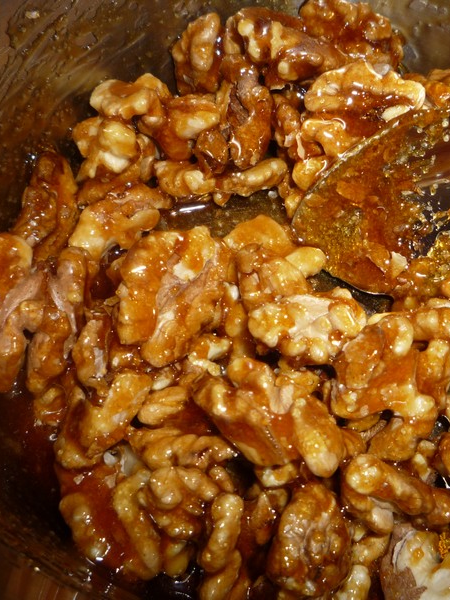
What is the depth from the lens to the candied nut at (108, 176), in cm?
18.8
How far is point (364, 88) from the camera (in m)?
0.181
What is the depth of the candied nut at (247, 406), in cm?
15.3
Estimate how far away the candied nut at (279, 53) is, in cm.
20.0
